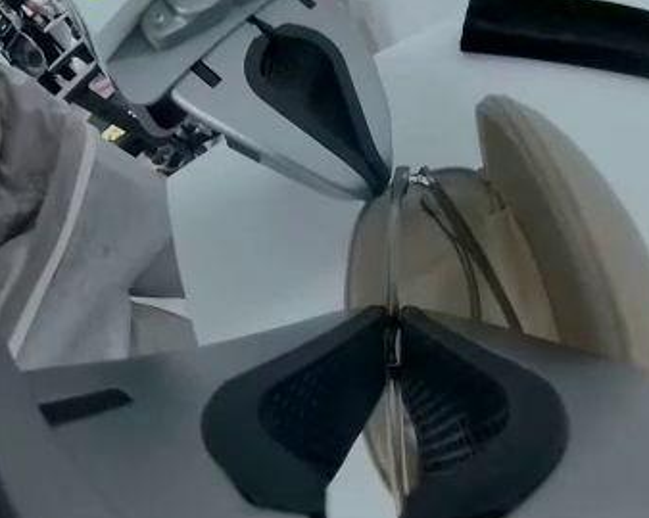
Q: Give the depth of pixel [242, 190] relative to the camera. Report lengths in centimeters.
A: 20.3cm, roughly.
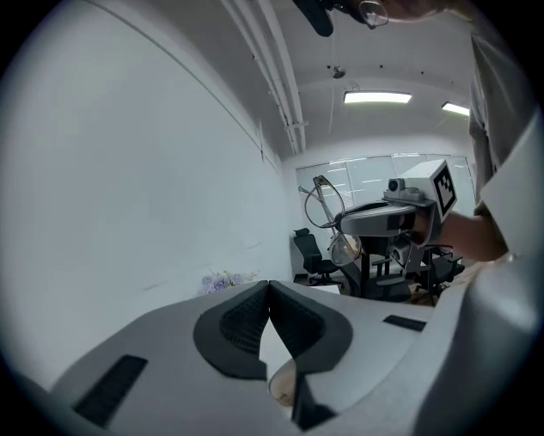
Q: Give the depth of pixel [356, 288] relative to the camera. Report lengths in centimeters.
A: 93.9cm, roughly.
